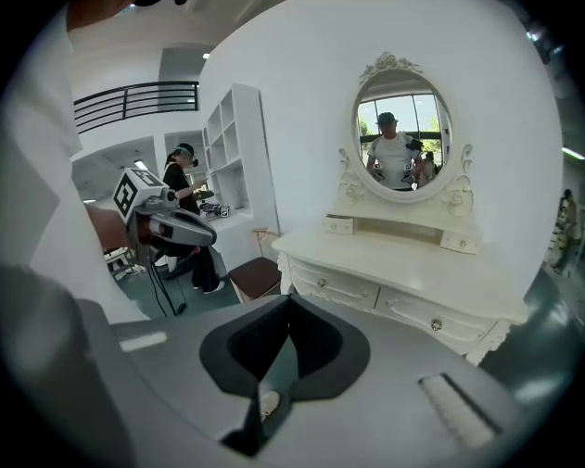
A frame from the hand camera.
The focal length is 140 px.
From this vantage point, how far off is the small drawer at pixel column 338, row 224? Answer: 66.5cm
Which of these is closer to the viewer: the point at column 379, row 271 or the point at column 339, row 271? Answer: the point at column 379, row 271
Let me know the depth of the point at column 416, row 168. Answer: 49.2cm
Could you estimate how far the point at column 255, row 150 is from the camera? Answer: 104.8cm
What's the length of the vector from the small drawer at pixel column 338, row 224 to the point at column 183, row 233? Answer: 62.5cm
What depth does the camera see the point at column 193, row 113 at? Answer: 195.9cm
distance from camera to the point at column 194, row 279? Answer: 143.8cm
